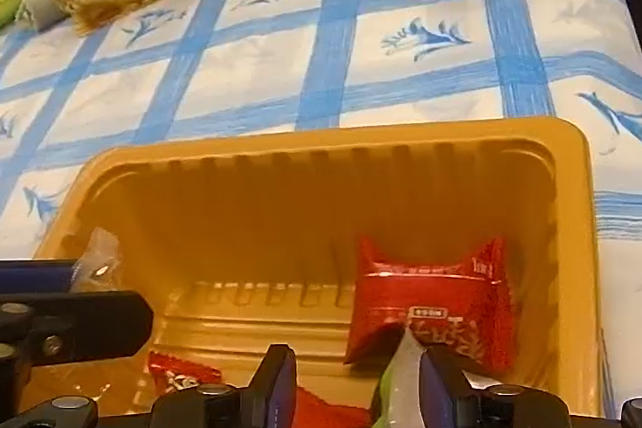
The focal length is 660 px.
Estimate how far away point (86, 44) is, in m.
0.551
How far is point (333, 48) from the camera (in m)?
0.427
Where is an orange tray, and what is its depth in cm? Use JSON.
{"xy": [238, 233], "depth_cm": 28.4}
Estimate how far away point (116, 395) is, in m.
0.260
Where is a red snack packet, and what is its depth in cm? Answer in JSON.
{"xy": [457, 304], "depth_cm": 23.2}
